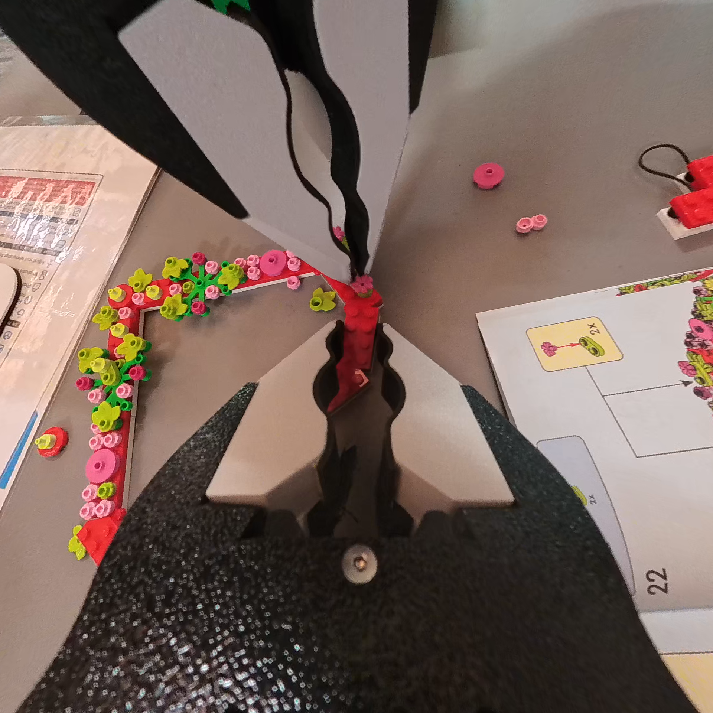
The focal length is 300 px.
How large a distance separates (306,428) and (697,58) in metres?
0.294

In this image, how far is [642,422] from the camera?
0.122m

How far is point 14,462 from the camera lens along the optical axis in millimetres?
171

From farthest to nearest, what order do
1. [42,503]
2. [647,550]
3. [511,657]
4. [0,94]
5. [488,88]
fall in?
[0,94] > [488,88] > [42,503] > [647,550] > [511,657]

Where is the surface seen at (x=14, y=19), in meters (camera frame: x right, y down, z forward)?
(-0.057, -0.056, 0.050)

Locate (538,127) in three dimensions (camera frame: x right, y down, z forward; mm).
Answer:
(107, -135, 176)

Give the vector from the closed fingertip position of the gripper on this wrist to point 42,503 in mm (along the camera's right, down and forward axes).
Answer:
(-169, 94, 8)

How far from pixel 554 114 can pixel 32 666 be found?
0.391 metres

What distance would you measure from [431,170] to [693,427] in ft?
0.582

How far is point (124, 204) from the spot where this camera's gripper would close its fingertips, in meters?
0.205

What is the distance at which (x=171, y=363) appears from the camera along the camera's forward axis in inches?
6.81

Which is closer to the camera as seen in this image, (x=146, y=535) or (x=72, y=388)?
(x=146, y=535)

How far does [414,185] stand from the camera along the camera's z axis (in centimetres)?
18.0

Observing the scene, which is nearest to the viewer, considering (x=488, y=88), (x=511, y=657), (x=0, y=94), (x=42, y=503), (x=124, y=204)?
(x=511, y=657)

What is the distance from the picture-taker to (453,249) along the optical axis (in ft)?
0.534

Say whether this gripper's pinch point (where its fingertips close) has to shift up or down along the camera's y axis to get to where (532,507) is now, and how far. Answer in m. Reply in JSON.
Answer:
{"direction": "down", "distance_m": 0.047}

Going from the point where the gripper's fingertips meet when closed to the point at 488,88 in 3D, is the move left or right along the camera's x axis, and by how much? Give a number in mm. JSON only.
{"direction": "right", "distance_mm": 84}

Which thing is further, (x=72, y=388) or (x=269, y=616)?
(x=72, y=388)

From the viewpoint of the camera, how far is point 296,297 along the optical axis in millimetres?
172

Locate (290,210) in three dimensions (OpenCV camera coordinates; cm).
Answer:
(-2.1, -4.7, 9.7)

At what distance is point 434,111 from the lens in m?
0.194

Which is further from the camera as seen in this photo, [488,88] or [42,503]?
[488,88]

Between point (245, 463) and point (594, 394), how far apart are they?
141 mm

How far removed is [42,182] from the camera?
243 millimetres

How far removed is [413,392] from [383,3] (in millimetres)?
99

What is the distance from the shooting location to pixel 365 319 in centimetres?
14.7
